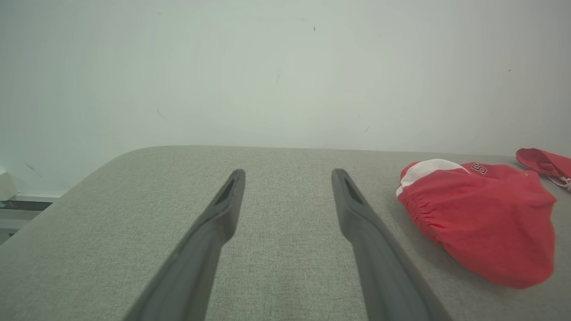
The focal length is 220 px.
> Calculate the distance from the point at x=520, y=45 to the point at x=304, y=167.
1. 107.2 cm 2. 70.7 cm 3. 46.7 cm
2.
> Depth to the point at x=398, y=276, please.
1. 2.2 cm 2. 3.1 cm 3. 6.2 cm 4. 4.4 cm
3.
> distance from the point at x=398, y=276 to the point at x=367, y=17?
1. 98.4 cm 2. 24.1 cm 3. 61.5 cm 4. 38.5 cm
3.
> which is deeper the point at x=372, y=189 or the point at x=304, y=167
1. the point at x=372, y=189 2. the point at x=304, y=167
2.
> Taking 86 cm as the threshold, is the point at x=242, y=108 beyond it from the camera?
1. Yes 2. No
2.
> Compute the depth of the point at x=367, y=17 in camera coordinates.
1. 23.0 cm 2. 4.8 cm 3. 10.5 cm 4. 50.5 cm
4.
